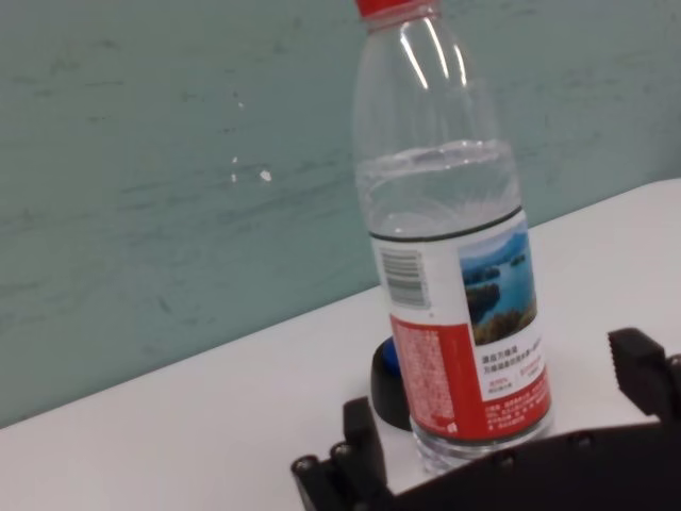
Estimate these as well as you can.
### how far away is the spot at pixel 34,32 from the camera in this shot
0.432 m

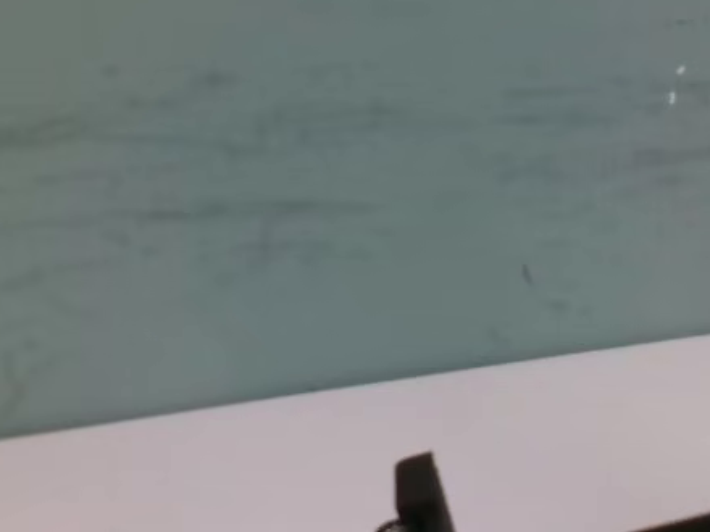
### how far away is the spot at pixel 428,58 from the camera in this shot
0.468 m

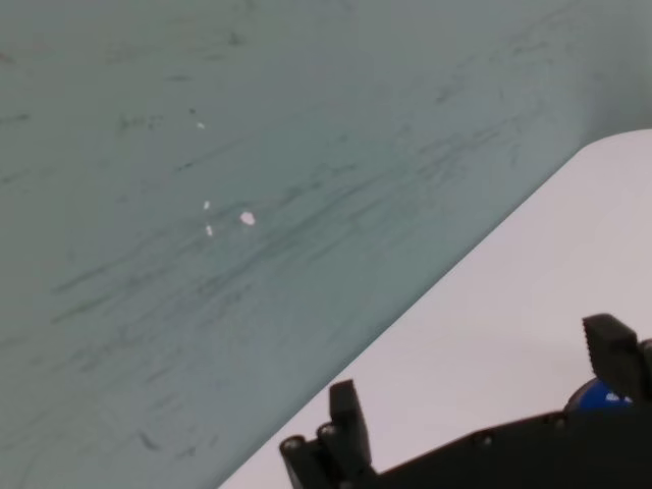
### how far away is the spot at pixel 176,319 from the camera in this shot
0.329 m

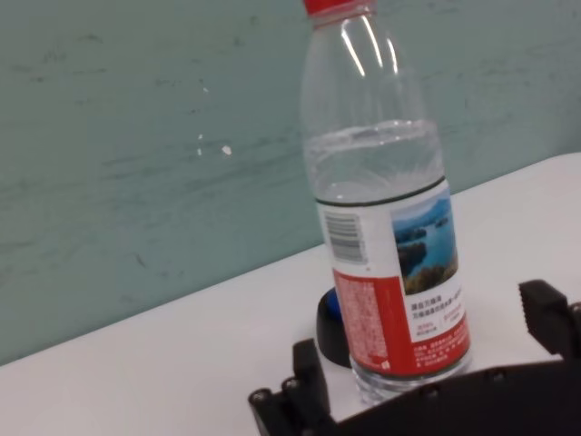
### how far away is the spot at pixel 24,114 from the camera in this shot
0.444 m

